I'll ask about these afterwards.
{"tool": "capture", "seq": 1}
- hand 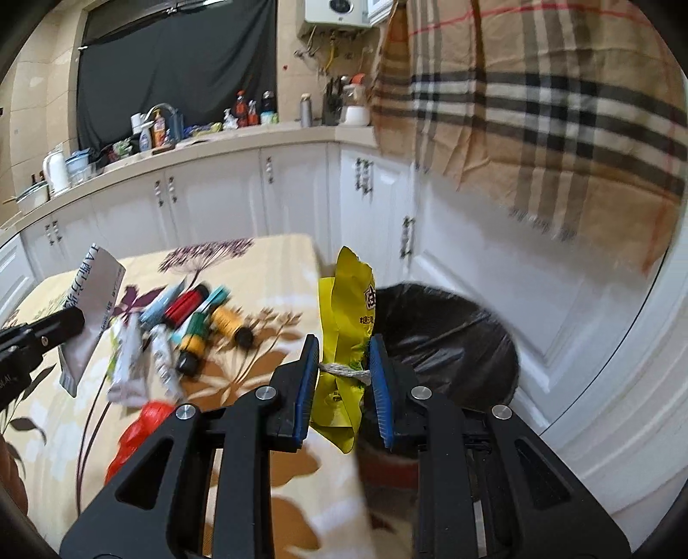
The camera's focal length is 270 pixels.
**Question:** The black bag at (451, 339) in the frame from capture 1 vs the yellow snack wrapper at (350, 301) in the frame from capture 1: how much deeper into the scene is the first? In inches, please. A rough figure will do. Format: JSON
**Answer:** {"result_in": 11}

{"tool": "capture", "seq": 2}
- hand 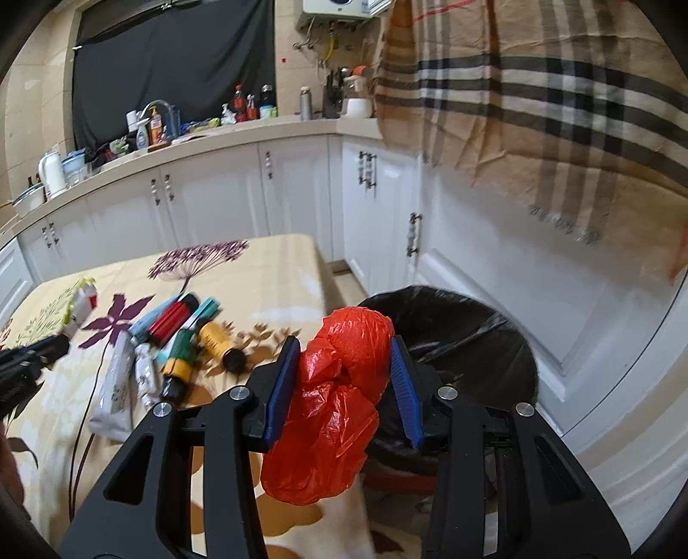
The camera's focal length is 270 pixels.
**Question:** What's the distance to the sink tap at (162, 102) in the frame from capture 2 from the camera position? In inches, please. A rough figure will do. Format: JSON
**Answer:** {"result_in": 37}

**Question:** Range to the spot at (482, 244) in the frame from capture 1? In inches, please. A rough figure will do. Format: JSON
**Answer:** {"result_in": 18}

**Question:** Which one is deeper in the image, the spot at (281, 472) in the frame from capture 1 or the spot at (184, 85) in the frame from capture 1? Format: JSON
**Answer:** {"result": "spot at (184, 85) in the frame from capture 1"}

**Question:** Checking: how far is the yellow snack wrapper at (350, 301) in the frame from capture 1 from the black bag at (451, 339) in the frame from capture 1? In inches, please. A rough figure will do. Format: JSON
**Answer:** {"result_in": 13}

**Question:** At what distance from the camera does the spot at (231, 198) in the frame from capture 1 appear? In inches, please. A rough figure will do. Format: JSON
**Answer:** {"result_in": 41}

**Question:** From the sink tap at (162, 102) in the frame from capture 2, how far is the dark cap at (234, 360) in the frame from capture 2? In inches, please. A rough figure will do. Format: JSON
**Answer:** {"result_in": 62}

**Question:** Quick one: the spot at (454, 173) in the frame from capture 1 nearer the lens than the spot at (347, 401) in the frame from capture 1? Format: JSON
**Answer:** {"result": false}

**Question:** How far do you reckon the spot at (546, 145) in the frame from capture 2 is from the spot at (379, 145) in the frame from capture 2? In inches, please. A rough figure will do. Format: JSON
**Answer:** {"result_in": 23}

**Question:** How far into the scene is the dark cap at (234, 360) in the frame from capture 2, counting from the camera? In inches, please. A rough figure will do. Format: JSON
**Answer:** {"result_in": 7}

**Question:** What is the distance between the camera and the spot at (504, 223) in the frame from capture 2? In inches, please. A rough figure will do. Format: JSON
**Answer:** {"result_in": 15}

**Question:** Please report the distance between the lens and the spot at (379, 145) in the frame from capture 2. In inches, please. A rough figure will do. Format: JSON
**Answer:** {"result_in": 29}

